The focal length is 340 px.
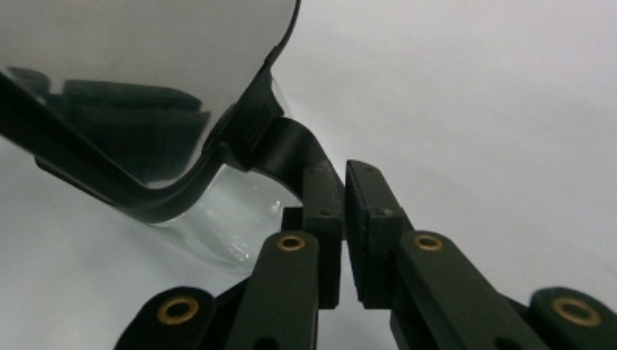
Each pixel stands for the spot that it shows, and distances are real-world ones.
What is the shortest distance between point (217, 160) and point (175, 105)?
2.8 cm

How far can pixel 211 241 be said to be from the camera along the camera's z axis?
0.587 ft

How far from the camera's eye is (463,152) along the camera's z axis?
163 mm

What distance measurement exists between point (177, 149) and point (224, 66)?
0.02 metres

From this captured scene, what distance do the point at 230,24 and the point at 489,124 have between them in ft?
0.47

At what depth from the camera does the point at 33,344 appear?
17.8 cm

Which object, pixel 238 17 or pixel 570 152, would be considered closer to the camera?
pixel 238 17

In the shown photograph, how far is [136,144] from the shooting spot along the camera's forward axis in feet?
0.20

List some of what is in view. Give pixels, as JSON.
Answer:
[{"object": "glass wall", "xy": [214, 219]}]

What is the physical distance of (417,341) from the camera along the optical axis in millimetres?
61

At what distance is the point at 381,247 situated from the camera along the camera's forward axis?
0.240 feet

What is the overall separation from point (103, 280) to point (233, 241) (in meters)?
0.08

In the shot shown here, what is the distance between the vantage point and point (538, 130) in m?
0.16

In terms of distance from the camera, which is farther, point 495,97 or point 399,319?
point 495,97

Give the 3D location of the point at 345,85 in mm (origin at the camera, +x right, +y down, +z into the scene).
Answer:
(23, -56, 209)

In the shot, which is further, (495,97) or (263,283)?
(495,97)

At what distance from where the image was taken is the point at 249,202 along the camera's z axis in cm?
18.5

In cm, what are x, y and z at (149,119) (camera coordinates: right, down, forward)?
(-2.9, -1.0, 6.2)
